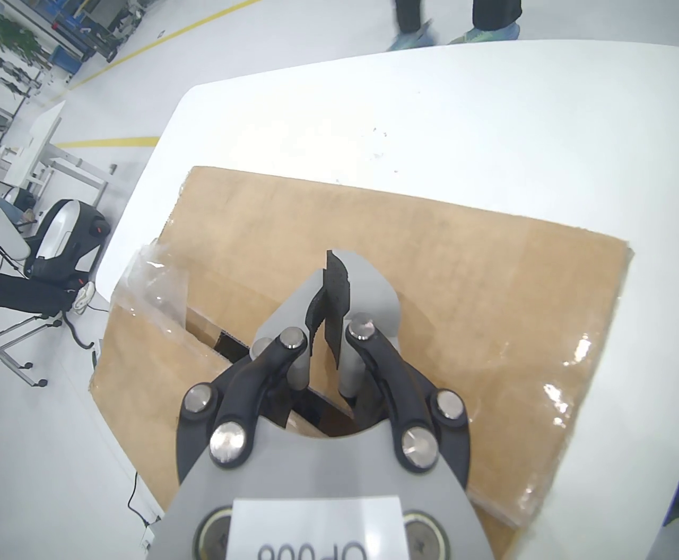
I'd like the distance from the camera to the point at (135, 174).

Somewhere near 1.955 m.

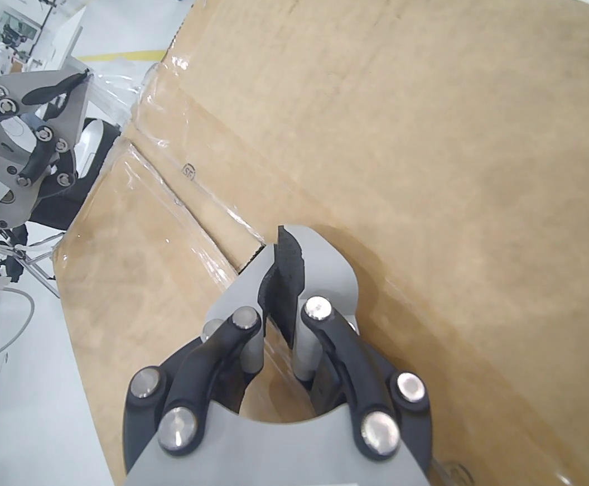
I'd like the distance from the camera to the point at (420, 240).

Somewhere near 0.226 m.

